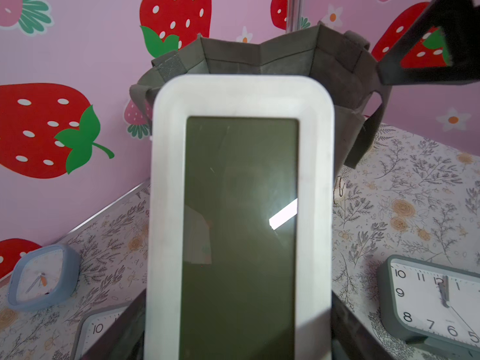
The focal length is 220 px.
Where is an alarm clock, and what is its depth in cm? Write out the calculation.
Position in the image: (43, 280)
Edges: (35, 250), (50, 305)
Span in pixels = √((50 − 35)² + (305 − 250)²) = 57 px
True span ≈ 9.9 cm
Distance = focal length × true span / span in pixels = 220 × 9.9 / 57 = 38.2 cm
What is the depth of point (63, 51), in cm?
35.3
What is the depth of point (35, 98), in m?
0.355
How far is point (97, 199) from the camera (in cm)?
50.6
